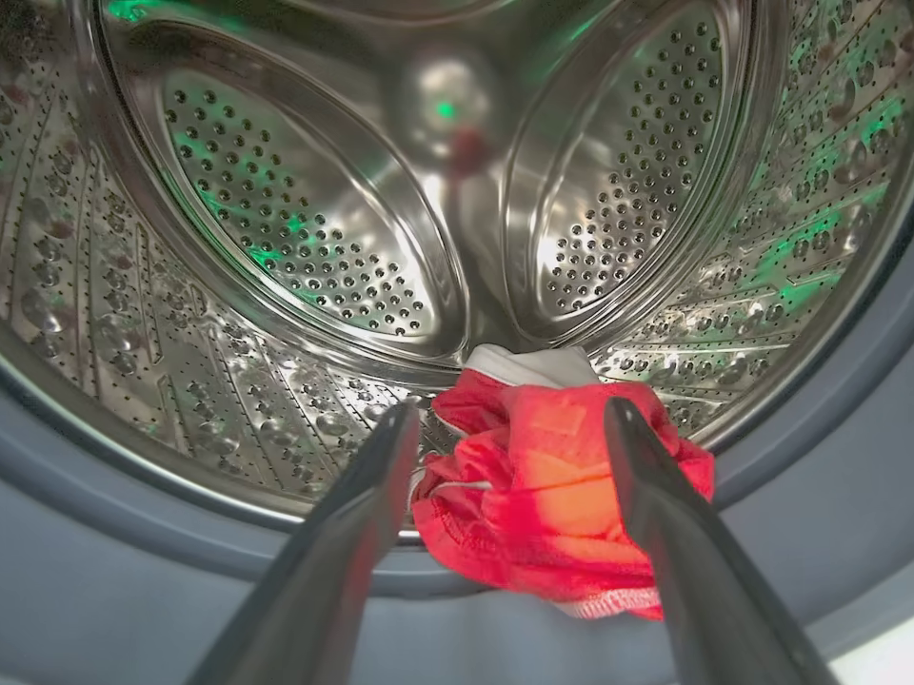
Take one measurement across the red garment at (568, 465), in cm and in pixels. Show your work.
Actual size ≈ 7.6 cm
Endpoints: (538, 595), (587, 384)
Apparent size = √((587 - 538)² + (595 - 384)²) = 217 px
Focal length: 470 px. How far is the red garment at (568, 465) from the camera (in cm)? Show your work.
Depth = focal length · actual size / apparent size = 470 · 7.6 / 217 = 16.5 cm
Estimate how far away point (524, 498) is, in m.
0.161
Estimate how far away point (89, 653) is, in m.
0.117
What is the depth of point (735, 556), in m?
0.065
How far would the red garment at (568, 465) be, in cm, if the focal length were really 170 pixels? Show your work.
Depth = focal length · actual size / apparent size = 170 · 7.6 / 217 = 6.0 cm
